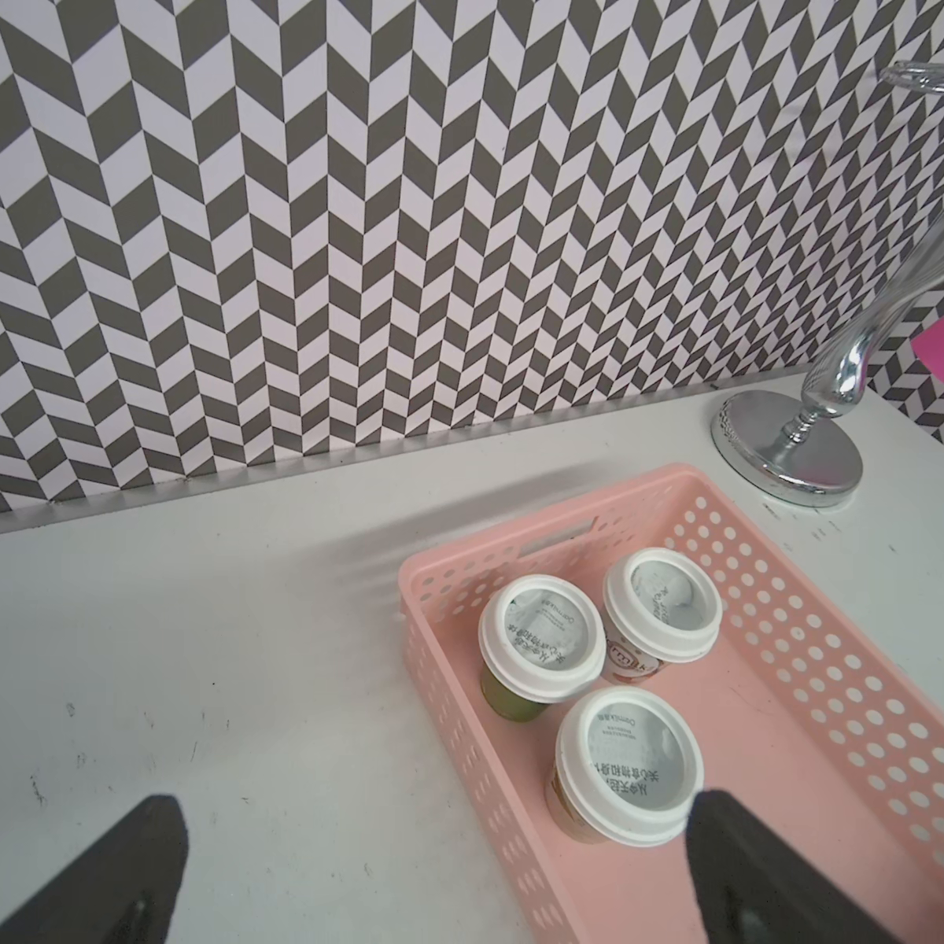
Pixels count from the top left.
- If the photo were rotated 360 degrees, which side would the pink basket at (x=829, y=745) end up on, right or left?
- right
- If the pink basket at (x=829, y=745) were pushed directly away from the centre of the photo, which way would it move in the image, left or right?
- right
